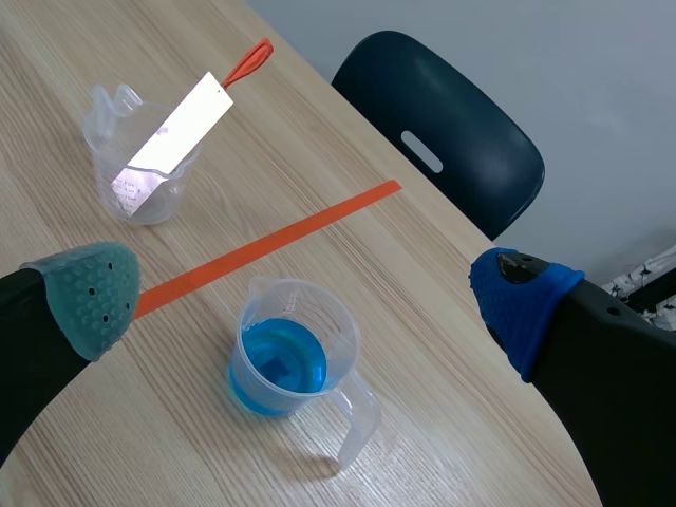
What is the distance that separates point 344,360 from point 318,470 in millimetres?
98

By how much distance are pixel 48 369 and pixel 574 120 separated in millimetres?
1457

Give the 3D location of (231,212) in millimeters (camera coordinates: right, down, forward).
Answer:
(-124, -42, 455)

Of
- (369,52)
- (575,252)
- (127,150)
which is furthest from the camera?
(575,252)

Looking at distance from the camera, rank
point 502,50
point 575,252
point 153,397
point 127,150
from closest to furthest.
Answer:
point 153,397, point 127,150, point 502,50, point 575,252

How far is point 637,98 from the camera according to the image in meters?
1.18

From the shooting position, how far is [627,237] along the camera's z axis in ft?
5.16

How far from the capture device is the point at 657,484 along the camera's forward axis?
69mm

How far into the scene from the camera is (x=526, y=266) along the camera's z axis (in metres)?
0.10

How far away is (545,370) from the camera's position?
93mm

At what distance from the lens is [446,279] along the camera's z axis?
52.7 cm

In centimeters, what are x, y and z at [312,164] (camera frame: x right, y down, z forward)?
(-4.4, -11.7, 55.5)

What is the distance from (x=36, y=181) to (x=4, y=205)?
37 mm

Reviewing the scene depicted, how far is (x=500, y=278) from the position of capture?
10.4cm

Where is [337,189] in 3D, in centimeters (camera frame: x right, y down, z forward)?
(-1.0, -8.1, 54.6)

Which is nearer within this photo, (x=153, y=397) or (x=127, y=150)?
(x=153, y=397)

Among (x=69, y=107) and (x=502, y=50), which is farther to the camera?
(x=502, y=50)

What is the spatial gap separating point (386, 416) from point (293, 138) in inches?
14.88

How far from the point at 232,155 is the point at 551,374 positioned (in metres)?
0.48

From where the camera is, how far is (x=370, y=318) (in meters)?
0.45

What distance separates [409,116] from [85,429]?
27.05 inches

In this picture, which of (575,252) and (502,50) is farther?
(575,252)

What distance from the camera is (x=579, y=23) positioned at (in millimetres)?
1054
